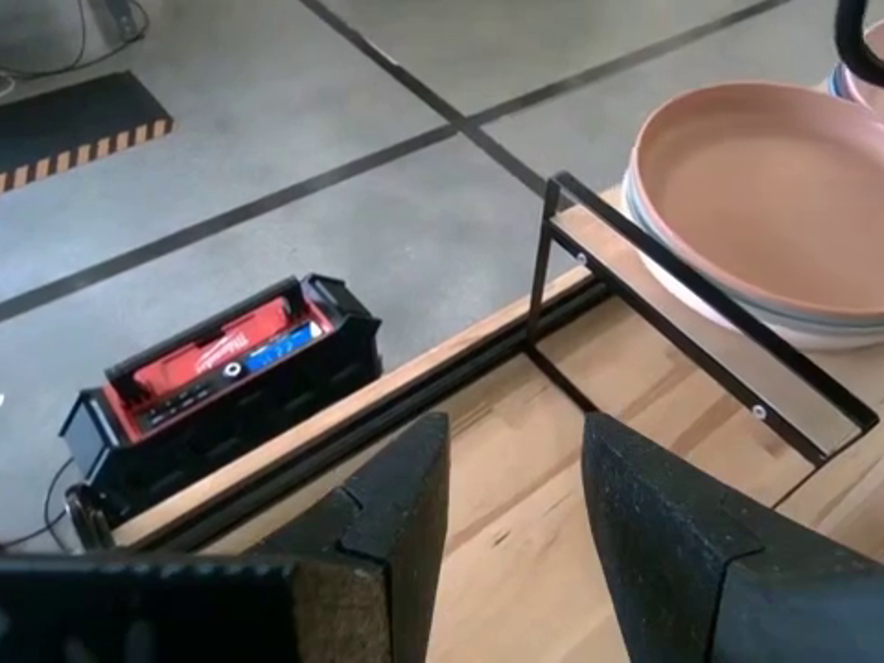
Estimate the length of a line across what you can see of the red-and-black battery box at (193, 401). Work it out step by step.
True size ≈ 52.3 cm
Endpoints: (78, 466), (363, 308)
Size in the image = √((363 - 78)² + (466 - 308)²) = 326 px
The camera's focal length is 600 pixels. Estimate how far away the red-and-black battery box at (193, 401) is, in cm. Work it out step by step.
Depth = focal length × true size / size in the image = 600 × 52.3 / 326 = 96.3 cm
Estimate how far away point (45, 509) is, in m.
1.266
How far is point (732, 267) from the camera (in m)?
0.319
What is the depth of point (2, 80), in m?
2.313
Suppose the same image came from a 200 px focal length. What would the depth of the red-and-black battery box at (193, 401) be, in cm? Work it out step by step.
Depth = focal length × true size / size in the image = 200 × 52.3 / 326 = 32.1 cm
